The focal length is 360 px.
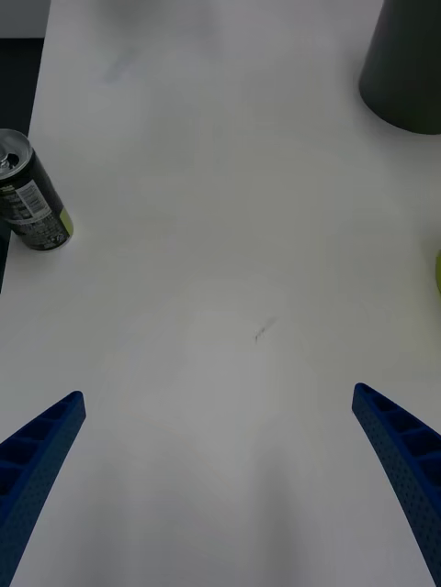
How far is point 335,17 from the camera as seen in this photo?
565mm

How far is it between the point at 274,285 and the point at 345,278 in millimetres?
75

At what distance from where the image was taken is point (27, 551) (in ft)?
0.816

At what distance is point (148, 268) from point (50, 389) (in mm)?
138

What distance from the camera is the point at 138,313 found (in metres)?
0.334

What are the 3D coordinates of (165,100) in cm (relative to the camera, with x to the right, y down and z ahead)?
(-6.5, -25.1, 45.8)

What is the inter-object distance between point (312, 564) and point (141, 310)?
243 millimetres

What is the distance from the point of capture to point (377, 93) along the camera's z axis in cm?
45.8

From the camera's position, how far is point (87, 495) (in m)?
0.267

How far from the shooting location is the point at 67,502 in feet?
0.866

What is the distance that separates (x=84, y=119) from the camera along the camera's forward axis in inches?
16.80

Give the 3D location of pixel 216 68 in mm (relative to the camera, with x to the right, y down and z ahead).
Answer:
(0, -316, 494)

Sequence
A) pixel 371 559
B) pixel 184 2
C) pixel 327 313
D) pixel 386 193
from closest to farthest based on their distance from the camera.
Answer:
pixel 371 559
pixel 327 313
pixel 386 193
pixel 184 2

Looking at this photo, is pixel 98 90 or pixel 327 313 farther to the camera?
pixel 98 90

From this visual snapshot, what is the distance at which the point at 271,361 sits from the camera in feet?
1.065

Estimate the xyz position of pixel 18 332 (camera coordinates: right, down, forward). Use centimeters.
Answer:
(-17.2, 3.2, 31.1)

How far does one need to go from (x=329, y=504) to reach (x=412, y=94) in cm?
45.4

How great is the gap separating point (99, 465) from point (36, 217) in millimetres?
211

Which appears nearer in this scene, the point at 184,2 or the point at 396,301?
the point at 396,301

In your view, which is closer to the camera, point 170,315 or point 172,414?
point 172,414

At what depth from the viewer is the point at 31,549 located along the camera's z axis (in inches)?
9.82

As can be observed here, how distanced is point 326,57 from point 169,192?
1.116 ft

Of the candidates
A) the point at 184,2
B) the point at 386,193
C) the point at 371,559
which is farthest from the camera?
the point at 184,2
